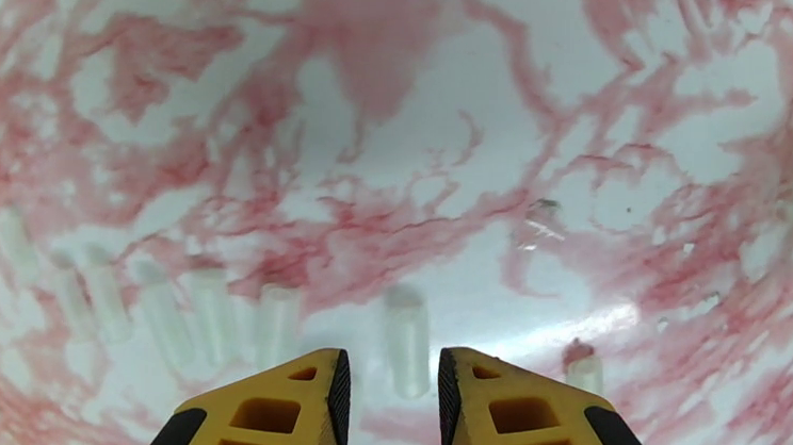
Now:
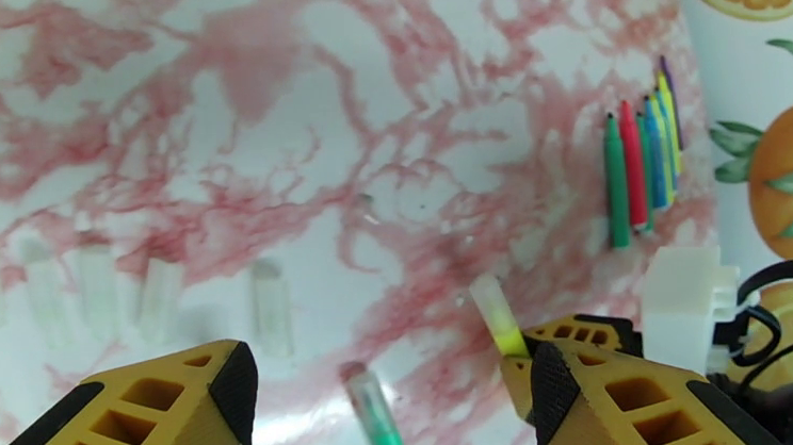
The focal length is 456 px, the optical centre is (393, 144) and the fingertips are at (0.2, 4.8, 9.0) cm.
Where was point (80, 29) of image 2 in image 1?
[159, 38]
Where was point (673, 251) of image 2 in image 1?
out of view
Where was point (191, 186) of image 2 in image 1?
[308, 204]
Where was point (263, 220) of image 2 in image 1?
[403, 241]
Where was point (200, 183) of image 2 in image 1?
[320, 200]
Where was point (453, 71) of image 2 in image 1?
[677, 8]
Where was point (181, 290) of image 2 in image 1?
[305, 316]
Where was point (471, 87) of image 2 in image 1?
[704, 30]
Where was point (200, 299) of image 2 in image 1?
[328, 326]
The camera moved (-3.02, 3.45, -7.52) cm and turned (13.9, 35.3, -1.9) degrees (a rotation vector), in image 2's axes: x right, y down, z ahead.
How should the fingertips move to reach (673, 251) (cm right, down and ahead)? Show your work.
Same point in image 1: out of view, so can't triangulate
Estimated depth ≈ 15.7 cm
Right of the camera ≈ 11.7 cm
Down from the camera ≈ 4.5 cm
From the fingertips = (right, down, depth) - fingertips = (11.7, 4.5, 15.7) - (0.2, 4.8, 9.0) = (11.5, -0.3, 6.7) cm
Would the fingertips close on that exact spot? no
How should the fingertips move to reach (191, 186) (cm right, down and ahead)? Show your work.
Same point in image 1: (308, 204)
Lens distortion: small
Corrected for the turn = (308, 204) rotated by (-13.9, -35.3, 1.9) degrees = (-112, 371)
Shift in x = -112 - 191 = -303 px
Pixels from centre = -112 - 393 = -505 px
Depth = (focal length * move right - pixels from centre * move ahead) / shift = (456 * (-3.02) - (-505) * (-7.52)) / (-303) = (-1377.12 - 3797.6) / (-303) = -5174.72 / (-303) = 17.1 cm
Right of the camera ≈ -8.3 cm
Down from the camera ≈ 1.7 cm
From the fingertips = (right, down, depth) - fingertips = (-8.3, 1.7, 17.1) - (0.2, 4.8, 9.0) = (-8.5, -3.1, 8.1) cm
Would the fingertips close on that exact spot? no
